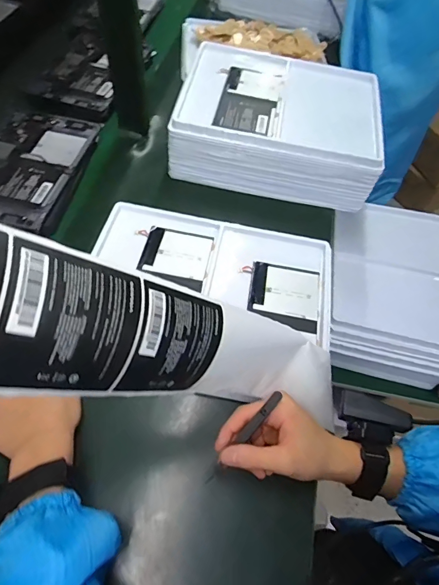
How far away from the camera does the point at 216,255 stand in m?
0.547

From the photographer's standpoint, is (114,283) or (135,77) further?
(135,77)

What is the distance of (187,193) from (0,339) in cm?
49.7

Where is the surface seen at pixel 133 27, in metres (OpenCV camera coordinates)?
(-0.121, -0.370, 0.546)

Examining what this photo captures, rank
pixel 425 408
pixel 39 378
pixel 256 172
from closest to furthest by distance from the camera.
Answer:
pixel 39 378
pixel 256 172
pixel 425 408

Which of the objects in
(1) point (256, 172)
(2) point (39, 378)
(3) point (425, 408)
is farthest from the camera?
(3) point (425, 408)

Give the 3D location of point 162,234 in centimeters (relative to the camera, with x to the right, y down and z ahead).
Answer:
(-8.2, -8.2, 55.7)

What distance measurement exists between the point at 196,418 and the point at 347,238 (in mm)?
458

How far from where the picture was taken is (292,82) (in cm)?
65.1

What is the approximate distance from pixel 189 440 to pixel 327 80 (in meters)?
0.707

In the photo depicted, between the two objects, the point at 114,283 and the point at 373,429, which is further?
the point at 373,429

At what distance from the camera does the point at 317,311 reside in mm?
512

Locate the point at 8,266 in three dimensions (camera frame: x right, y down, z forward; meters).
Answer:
(-0.101, -0.012, 0.187)

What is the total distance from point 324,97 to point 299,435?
0.547 metres

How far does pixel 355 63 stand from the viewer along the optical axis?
92.3 cm

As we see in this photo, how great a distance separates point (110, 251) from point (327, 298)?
302mm

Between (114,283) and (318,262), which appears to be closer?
(114,283)

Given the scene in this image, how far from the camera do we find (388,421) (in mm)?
401

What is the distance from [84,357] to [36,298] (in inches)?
1.76

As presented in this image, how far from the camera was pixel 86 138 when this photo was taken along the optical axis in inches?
26.17

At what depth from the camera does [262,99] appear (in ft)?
2.054

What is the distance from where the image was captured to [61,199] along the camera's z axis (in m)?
0.590

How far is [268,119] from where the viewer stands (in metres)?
0.602
